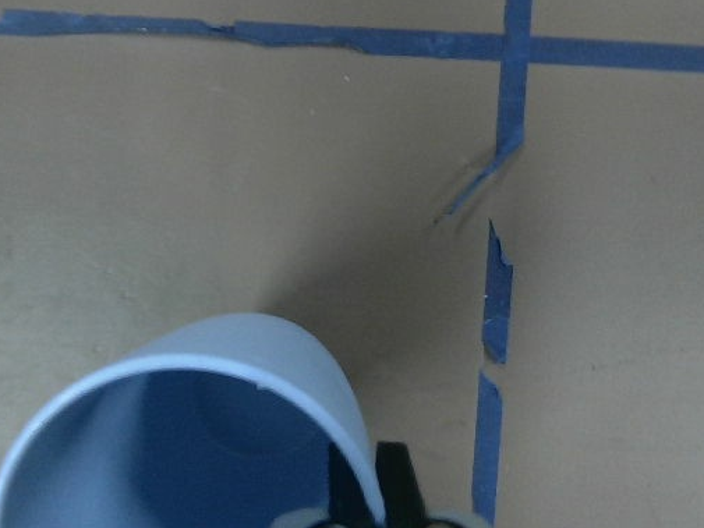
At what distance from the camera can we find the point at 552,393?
0.830 ft

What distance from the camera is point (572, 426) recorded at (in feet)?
0.835

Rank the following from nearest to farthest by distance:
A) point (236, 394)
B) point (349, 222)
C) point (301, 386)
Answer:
1. point (301, 386)
2. point (236, 394)
3. point (349, 222)

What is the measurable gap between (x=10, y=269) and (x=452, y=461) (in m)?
0.189

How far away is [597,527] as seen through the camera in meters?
0.259

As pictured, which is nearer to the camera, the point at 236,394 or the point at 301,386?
the point at 301,386

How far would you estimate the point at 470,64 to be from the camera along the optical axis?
0.785 ft

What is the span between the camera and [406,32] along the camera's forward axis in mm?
238

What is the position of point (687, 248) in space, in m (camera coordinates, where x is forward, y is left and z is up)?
(0.247, -0.126, 0.006)

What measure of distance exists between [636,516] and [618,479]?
1.7cm

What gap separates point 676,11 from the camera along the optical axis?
0.780 feet

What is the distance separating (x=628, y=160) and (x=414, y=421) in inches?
5.02

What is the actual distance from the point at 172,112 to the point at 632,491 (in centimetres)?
23.0

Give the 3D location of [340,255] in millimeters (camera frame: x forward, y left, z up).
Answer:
(247, 4, 3)

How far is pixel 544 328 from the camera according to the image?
25.0cm

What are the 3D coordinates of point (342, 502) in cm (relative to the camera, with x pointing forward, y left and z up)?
(12.9, 0.2, -4.7)

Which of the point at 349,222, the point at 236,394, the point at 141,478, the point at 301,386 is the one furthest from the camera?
the point at 349,222

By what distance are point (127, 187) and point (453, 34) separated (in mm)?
136

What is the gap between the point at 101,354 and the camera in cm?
25.1

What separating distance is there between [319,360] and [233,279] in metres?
0.062

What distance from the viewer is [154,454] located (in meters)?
0.190

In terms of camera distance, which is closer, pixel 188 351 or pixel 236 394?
pixel 188 351

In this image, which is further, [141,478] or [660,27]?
[660,27]
